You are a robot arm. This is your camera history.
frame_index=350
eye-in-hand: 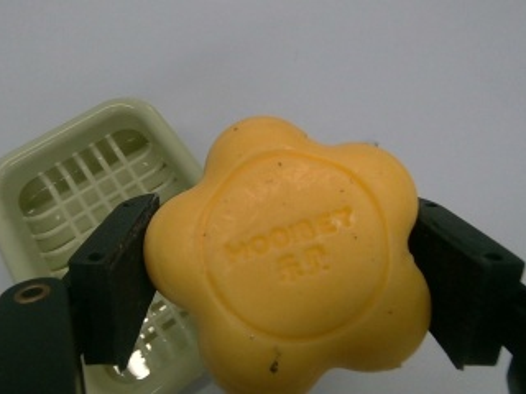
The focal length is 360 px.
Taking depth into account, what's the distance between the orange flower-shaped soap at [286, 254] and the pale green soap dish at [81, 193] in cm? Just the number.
12.9
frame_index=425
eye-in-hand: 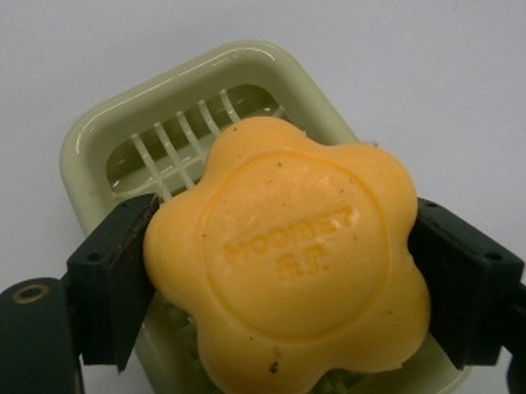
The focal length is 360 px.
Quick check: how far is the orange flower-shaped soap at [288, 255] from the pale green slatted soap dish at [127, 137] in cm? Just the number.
7.9
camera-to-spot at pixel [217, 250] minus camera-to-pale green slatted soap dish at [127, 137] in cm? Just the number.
-5.2
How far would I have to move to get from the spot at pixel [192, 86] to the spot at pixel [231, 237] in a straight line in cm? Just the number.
7.1
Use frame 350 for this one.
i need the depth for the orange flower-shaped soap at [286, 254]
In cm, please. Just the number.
6.8
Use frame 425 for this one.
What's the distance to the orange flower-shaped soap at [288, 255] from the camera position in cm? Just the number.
6.6
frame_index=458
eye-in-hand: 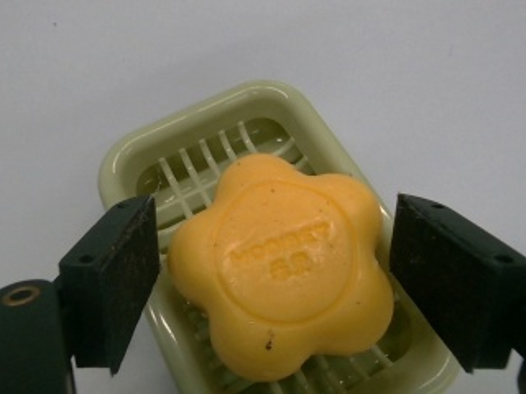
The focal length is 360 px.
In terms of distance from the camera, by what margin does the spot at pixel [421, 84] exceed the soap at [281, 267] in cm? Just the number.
8.8
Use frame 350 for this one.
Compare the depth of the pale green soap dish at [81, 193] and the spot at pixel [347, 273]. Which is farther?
pale green soap dish at [81, 193]
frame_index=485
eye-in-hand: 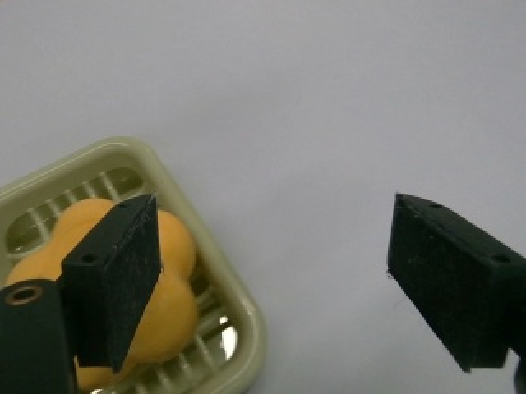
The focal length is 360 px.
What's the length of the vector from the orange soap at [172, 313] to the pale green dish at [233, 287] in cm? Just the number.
2.7
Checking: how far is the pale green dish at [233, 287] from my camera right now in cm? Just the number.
13.2
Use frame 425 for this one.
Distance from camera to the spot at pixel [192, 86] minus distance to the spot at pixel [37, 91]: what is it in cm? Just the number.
-2.9
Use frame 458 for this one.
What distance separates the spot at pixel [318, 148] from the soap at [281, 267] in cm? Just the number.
5.6
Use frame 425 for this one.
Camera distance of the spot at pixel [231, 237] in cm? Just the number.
6.7
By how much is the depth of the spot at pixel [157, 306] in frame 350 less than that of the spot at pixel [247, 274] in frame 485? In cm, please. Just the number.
2.3
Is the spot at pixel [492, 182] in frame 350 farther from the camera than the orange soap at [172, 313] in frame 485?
yes
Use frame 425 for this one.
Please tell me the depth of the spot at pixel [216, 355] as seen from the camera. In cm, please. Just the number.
6.6
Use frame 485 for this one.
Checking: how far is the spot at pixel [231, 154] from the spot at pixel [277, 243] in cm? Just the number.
5.8
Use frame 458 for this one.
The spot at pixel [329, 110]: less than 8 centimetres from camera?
no
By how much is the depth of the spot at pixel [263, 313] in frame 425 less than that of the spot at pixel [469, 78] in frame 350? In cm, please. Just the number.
16.0
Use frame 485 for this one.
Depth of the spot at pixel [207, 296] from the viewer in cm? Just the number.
14.2
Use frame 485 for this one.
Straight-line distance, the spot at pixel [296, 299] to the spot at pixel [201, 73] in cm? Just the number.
15.3
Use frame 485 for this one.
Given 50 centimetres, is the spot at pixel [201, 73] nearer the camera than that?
yes
